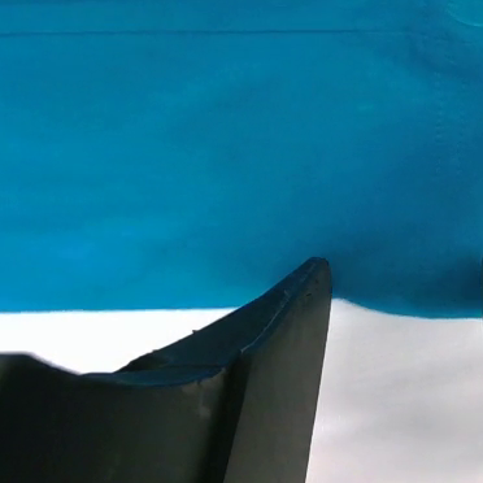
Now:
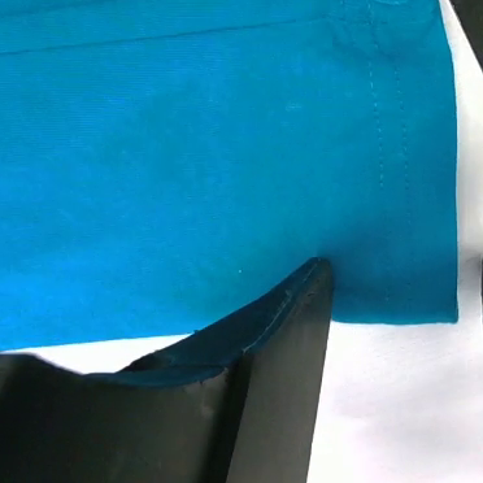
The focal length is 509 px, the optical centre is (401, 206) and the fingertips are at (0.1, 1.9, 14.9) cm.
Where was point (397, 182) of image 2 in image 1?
[447, 185]
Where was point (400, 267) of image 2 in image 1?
[434, 263]
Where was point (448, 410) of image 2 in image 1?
[456, 401]
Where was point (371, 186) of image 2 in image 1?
[422, 187]
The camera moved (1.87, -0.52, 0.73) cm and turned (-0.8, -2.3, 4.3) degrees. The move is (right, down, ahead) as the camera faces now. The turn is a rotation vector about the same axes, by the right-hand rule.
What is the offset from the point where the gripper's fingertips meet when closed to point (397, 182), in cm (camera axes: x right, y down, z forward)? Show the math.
Same point in image 1: (447, 185)
Lens distortion: small
With the camera's turn undone = (447, 185) rotated by (0.8, 2.3, -4.3) degrees = (466, 174)
Disparity in x = 466 − 397 = 69 px
Pixels from centre = 466 − 401 = 65 px
Depth = (focal length × move right − pixels from centre × move ahead) ÷ disparity = (509 × 1.87 − 65 × 0.73) ÷ 69 = (951.83 − 47.45) ÷ 69 = 904.38 ÷ 69 = 13.1 cm
Right of the camera = (x − centre x) × depth ÷ focal length = (397 − 401) × 13.1 ÷ 509 = -0.1 cm
Down from the camera = (y − centre y) × depth ÷ focal length = (182 − 206) × 13.1 ÷ 509 = -0.6 cm
Offset = (right, down, depth) − fingertips = (-0.1, -0.6, 13.1) − (0.1, 1.9, 14.9) = (-0.2, -2.5, -1.8) cm
Between the fingers? no
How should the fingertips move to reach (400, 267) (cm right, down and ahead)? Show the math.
Same point in image 1: (434, 263)
Lens distortion: small
With the camera's turn undone = (434, 263) rotated by (0.8, 2.3, -4.3) degrees = (458, 253)
Disparity in x = 458 − 400 = 58 px
Pixels from centre = 458 − 401 = 57 px
Depth = (focal length × move right − pixels from centre × move ahead) ÷ disparity = (509 × 1.87 − 57 × 0.73) ÷ 58 = (951.83 − 41.61) ÷ 58 = 910.22 ÷ 58 = 15.7 cm
Right of the camera = (x − centre x) × depth ÷ focal length = (400 − 401) × 15.7 ÷ 509 = 0.0 cm
Down from the camera = (y − centre y) × depth ÷ focal length = (267 − 206) × 15.7 ÷ 509 = 1.9 cm
Offset = (right, down, depth) − fingertips = (0.0, 1.9, 15.7) − (0.1, 1.9, 14.9) = (-0.1, 0.0, 0.8) cm
Between the fingers? maybe
